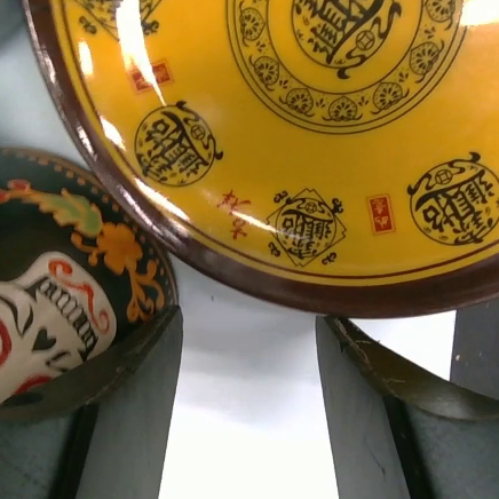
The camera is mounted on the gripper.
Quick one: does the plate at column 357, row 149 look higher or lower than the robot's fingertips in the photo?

Higher

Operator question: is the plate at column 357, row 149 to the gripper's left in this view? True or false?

False

